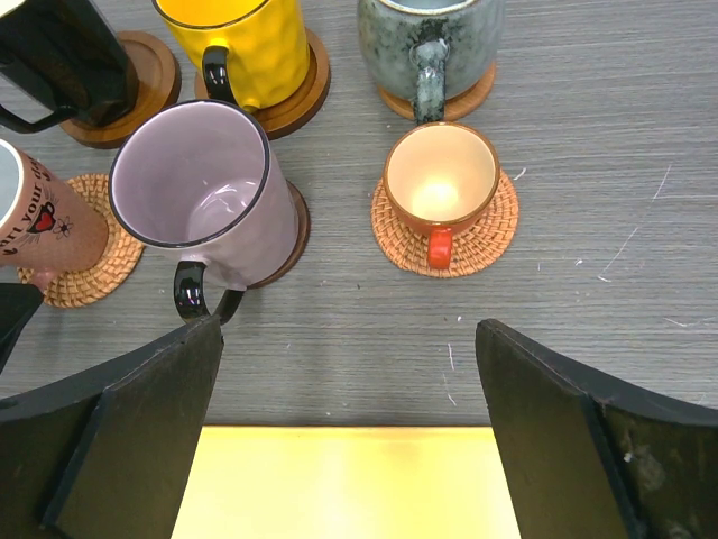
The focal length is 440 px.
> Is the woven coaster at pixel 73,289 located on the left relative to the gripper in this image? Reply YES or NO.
YES
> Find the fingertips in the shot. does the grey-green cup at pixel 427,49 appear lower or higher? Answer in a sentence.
The grey-green cup at pixel 427,49 is higher in the shot.
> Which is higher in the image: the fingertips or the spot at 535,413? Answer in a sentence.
In the image, the fingertips appear higher than the spot at 535,413.
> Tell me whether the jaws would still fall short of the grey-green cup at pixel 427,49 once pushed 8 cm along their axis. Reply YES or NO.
YES
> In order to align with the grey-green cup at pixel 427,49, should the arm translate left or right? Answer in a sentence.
Aligning the TCP with the grey-green cup at pixel 427,49 requires a shift to the right.
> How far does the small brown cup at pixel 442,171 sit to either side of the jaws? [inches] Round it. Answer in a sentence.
Relative to the jaws, the side-to-side position of the small brown cup at pixel 442,171 is 2 in to the right.
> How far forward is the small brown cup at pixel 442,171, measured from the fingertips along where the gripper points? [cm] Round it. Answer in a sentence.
The along-axis distance from the fingertips to the small brown cup at pixel 442,171 works out to 12 cm.
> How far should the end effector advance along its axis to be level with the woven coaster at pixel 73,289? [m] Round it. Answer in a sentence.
For the fingertips to be even with the woven coaster at pixel 73,289, the arm must advance 0.11 m.
